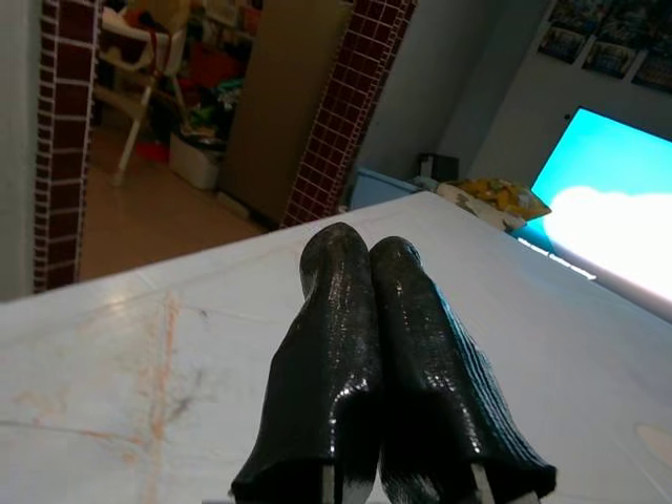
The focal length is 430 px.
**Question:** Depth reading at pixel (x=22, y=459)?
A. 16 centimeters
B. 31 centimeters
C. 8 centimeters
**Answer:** A

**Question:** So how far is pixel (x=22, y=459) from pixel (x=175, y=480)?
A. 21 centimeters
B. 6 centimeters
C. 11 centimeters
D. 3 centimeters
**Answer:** B

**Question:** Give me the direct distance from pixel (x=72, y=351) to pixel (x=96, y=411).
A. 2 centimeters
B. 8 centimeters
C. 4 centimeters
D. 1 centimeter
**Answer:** C

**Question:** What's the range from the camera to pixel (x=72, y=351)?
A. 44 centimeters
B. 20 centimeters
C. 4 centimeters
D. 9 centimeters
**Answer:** B

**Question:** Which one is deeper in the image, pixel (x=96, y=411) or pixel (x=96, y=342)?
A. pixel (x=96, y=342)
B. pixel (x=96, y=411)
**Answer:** A

